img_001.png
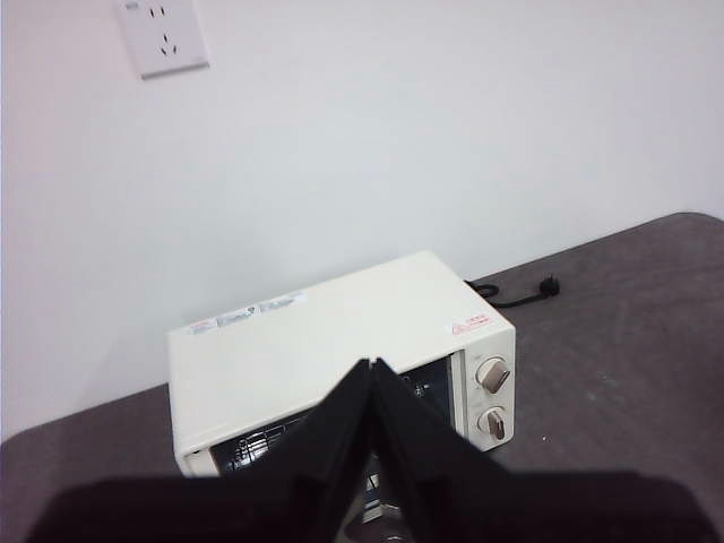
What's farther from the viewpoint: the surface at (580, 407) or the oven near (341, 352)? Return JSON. {"value": "surface at (580, 407)"}
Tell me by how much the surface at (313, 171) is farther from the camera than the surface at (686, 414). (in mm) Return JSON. {"value_mm": 119}
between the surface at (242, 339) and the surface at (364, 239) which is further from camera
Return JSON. {"value": "surface at (364, 239)"}
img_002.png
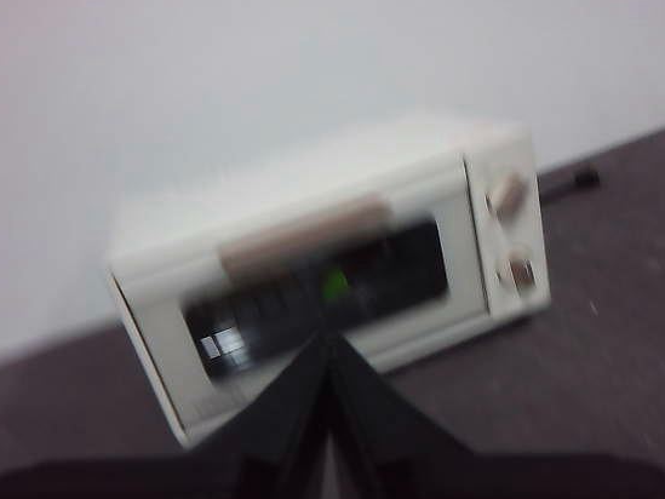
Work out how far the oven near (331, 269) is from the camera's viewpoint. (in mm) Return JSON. {"value_mm": 460}
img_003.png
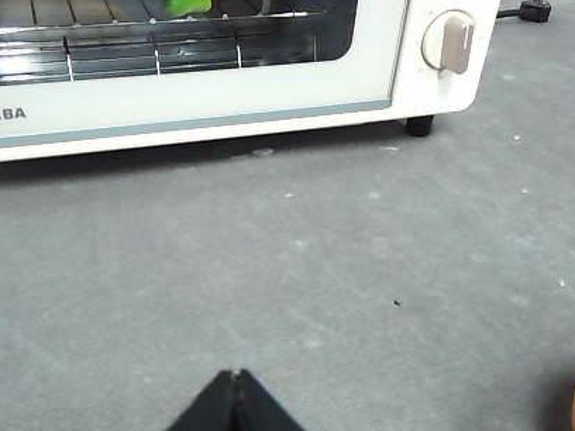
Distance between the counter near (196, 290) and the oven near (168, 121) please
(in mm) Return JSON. {"value_mm": 124}
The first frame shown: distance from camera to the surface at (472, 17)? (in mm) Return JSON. {"value_mm": 765}
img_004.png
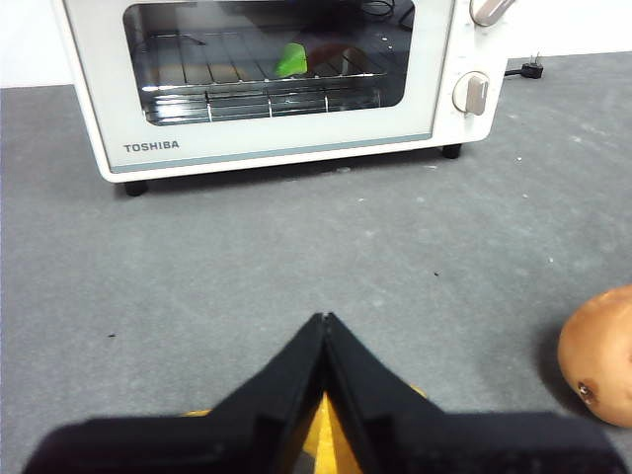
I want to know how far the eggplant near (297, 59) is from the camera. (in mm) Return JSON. {"value_mm": 366}
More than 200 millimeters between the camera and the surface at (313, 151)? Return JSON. {"value": true}
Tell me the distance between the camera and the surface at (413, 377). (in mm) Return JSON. {"value_mm": 254}
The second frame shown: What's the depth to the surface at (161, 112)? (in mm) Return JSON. {"value_mm": 731}
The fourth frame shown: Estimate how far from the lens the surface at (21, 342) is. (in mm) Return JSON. {"value_mm": 269}
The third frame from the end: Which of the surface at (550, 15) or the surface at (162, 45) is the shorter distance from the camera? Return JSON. {"value": "surface at (162, 45)"}
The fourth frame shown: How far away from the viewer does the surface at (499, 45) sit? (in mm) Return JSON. {"value_mm": 394}
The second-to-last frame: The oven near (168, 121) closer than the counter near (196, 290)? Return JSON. {"value": false}
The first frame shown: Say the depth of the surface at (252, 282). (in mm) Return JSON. {"value_mm": 840}
